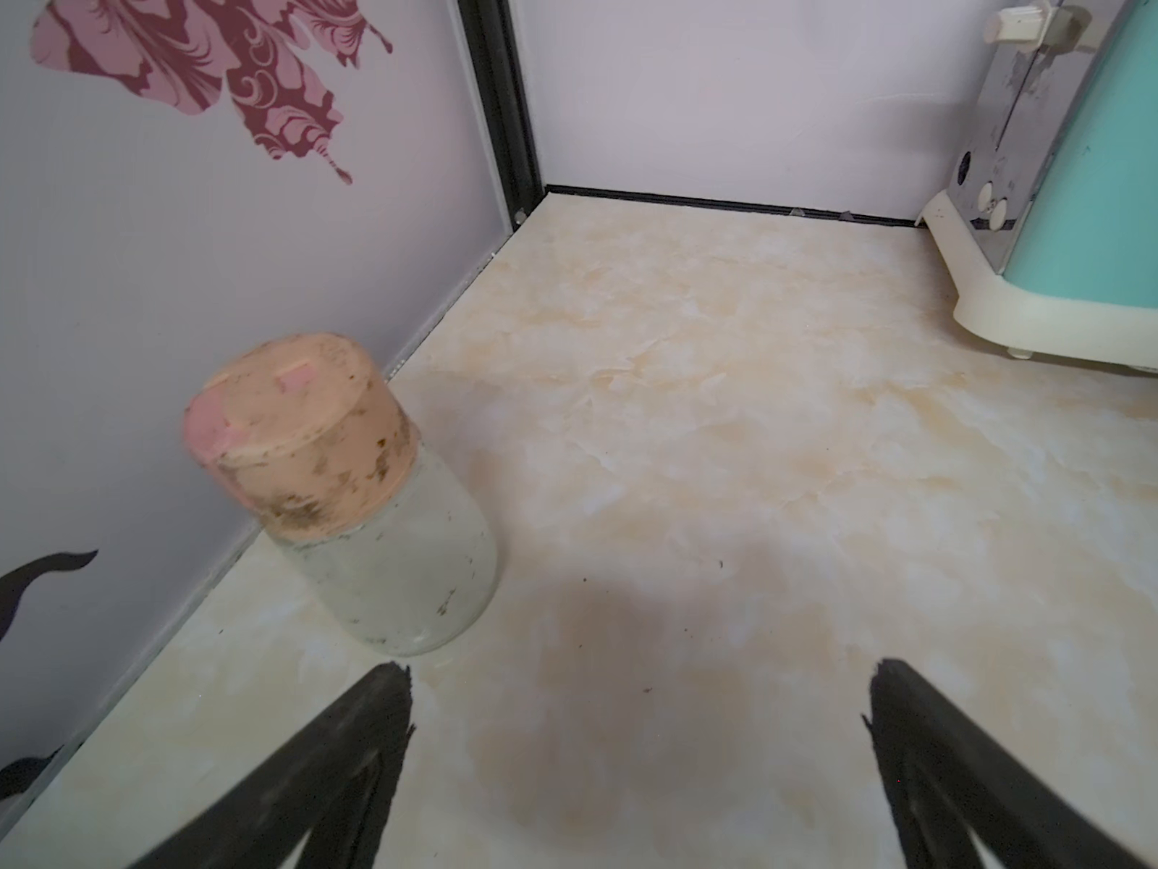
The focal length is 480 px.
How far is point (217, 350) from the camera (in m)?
0.261
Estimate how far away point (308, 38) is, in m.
0.276
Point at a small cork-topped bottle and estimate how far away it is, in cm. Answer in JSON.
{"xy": [356, 489], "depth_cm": 14.0}
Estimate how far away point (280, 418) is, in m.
0.124
